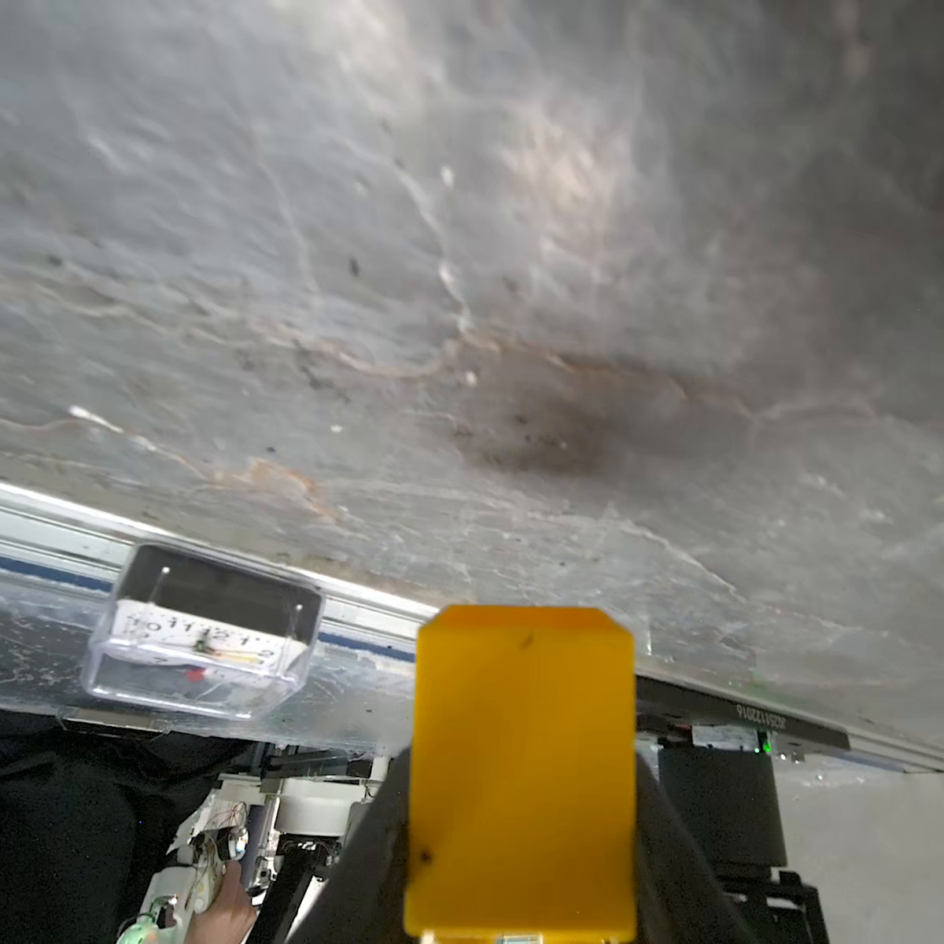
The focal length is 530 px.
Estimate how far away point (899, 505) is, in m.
0.110
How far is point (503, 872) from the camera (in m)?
0.073
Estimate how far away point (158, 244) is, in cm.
7.0
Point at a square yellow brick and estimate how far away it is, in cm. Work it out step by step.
Location: (524, 732)
Opposite edges: (411, 772), (634, 775)
Size in the image = √((634 - 411)² + (775 - 772)²) = 223 px
Physical size ≈ 3.2 cm
Distance = focal length · physical size / size in the image = 530 · 3.2 / 223 = 7.6 cm
